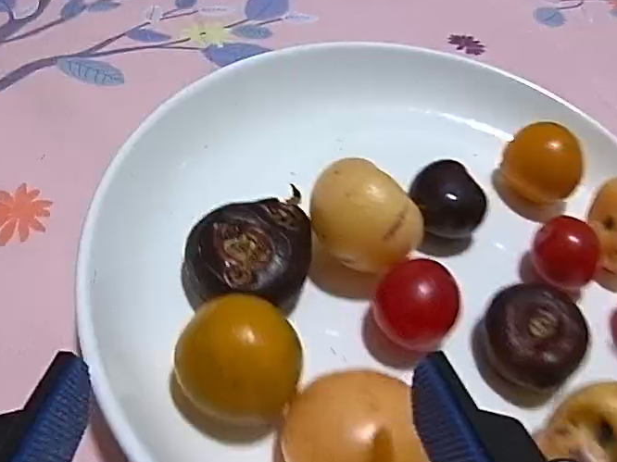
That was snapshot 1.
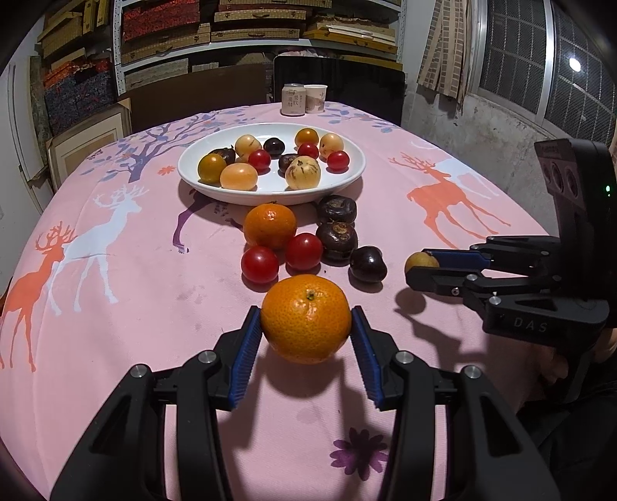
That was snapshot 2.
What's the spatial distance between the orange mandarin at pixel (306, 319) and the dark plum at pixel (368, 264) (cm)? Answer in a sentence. The actual distance between the orange mandarin at pixel (306, 319) and the dark plum at pixel (368, 264) is close to 9.2 centimetres.
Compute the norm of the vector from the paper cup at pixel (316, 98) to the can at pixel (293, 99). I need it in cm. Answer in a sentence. Measured point to point, the paper cup at pixel (316, 98) and the can at pixel (293, 99) are 7.4 centimetres apart.
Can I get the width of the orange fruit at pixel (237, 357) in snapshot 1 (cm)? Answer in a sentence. A grasp on the orange fruit at pixel (237, 357) in snapshot 1 requires a jaw opening of about 3.6 centimetres.
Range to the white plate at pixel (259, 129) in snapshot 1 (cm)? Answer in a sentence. Relative to the camera, the white plate at pixel (259, 129) in snapshot 1 sits at a depth of 25.1 centimetres.
